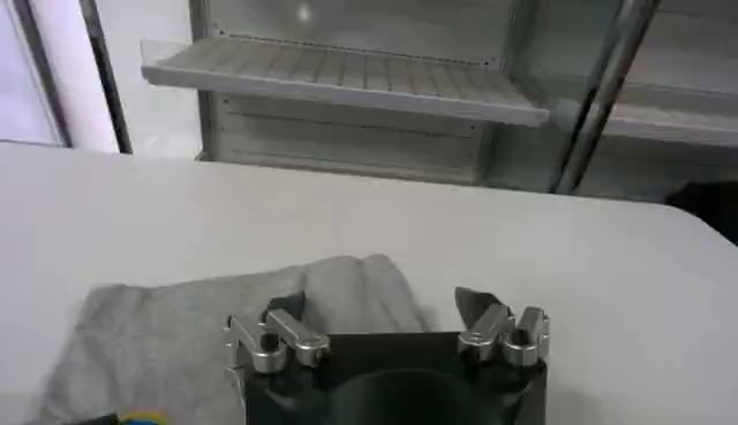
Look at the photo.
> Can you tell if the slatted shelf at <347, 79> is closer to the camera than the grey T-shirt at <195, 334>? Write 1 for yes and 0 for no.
0
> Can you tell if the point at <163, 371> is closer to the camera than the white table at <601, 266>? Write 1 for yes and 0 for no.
1
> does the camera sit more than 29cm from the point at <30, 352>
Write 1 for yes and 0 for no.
0
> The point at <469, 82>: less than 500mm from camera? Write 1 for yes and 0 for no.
0
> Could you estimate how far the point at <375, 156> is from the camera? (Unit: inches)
The point at <375, 156> sits about 50.5in away.
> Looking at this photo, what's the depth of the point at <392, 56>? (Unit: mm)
Maybe 1111mm.
